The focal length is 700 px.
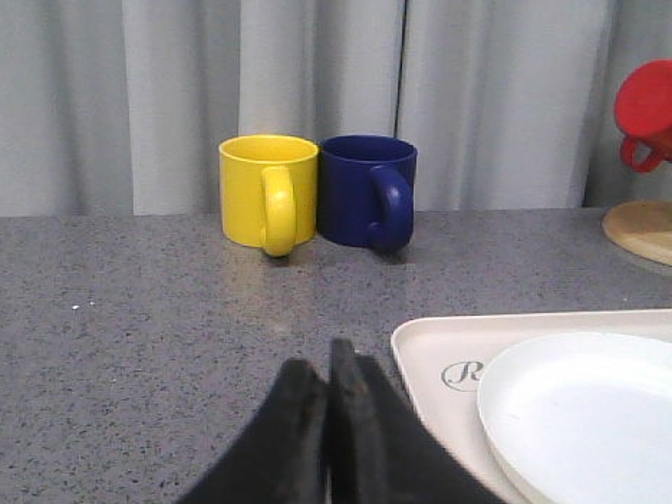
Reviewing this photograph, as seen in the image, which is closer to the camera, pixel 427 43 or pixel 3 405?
pixel 3 405

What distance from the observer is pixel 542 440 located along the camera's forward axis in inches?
15.54

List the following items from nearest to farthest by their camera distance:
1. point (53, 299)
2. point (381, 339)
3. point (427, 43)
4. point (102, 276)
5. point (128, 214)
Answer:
1. point (381, 339)
2. point (53, 299)
3. point (102, 276)
4. point (427, 43)
5. point (128, 214)

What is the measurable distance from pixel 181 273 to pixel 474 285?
238 mm

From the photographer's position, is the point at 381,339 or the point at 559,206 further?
the point at 559,206

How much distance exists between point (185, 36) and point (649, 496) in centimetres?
50.9

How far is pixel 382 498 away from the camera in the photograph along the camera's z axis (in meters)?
0.076

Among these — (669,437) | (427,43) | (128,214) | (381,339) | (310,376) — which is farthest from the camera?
(128,214)

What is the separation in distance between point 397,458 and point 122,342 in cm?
42.0

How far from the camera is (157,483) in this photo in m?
0.354

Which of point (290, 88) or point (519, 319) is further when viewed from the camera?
point (290, 88)

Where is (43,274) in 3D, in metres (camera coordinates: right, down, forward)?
(-0.234, 0.018, 0.563)

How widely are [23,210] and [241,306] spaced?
287 mm

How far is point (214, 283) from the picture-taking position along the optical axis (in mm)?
558

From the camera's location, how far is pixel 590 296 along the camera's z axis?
556 millimetres

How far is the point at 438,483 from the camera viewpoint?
78 millimetres

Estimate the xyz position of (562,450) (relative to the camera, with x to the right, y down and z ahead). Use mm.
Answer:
(122, 107, 386)

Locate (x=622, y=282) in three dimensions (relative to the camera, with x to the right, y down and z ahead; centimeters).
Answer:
(23.4, 2.5, 58.2)

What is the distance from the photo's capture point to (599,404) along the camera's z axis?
42.7 cm

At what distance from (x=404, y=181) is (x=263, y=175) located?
0.118 metres

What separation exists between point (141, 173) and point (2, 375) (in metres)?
0.281

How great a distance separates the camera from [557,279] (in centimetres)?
58.4

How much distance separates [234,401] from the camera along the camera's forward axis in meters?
0.418
